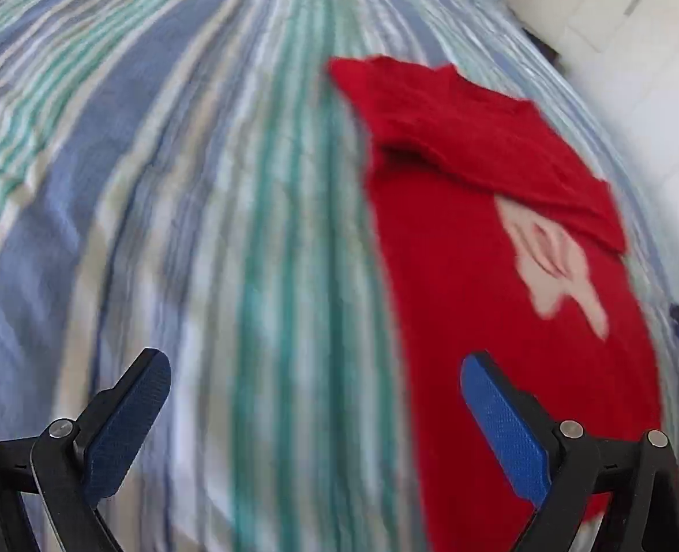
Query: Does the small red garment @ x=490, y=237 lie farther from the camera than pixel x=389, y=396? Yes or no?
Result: Yes.
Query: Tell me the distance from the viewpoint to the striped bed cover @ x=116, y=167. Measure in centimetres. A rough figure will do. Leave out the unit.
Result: 17
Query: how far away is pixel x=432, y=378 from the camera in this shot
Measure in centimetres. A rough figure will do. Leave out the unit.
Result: 18
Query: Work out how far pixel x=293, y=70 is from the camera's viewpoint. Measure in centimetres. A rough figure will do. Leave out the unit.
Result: 28
